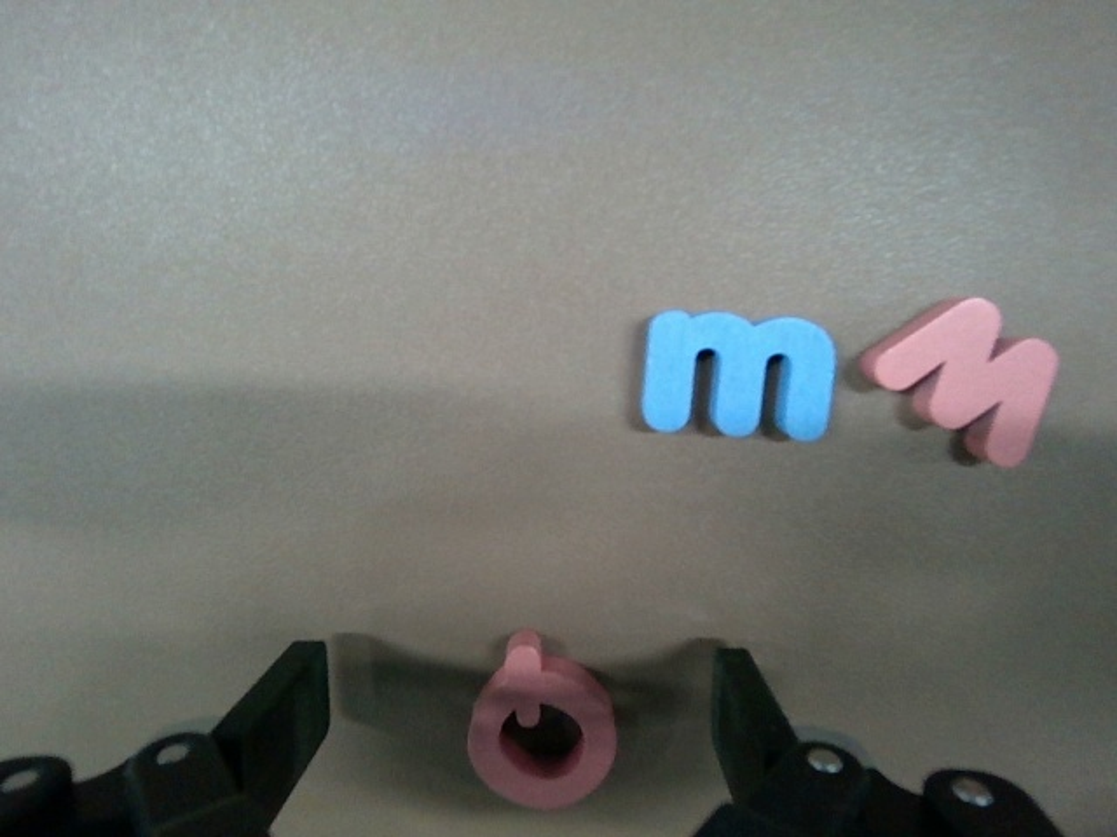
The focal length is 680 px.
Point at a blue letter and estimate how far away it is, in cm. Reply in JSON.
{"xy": [742, 347], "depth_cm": 12.9}
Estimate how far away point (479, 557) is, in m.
0.15
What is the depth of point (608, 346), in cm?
13.8
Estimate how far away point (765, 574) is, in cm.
14.4
